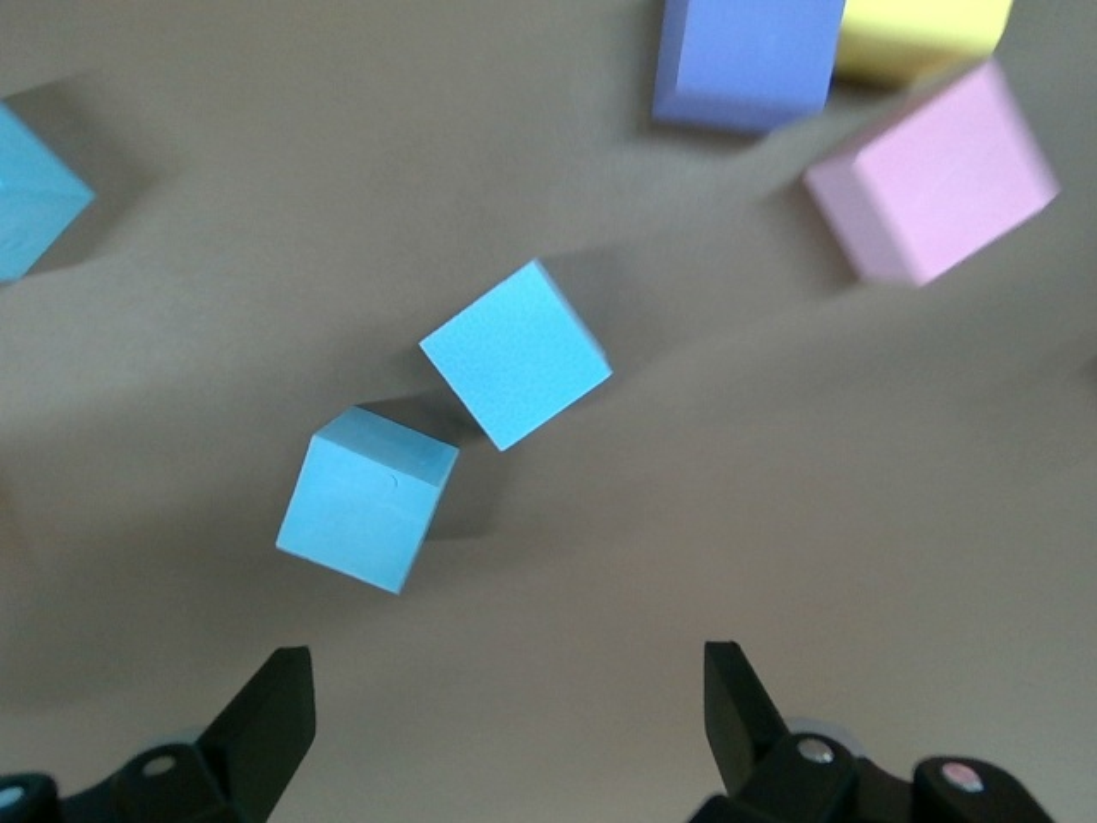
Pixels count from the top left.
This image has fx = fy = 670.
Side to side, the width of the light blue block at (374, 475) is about 0.06 m.
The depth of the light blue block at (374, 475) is 0.30 m.
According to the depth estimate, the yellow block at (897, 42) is 0.26 m from the camera.
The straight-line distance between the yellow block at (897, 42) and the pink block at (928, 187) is 0.06 m.
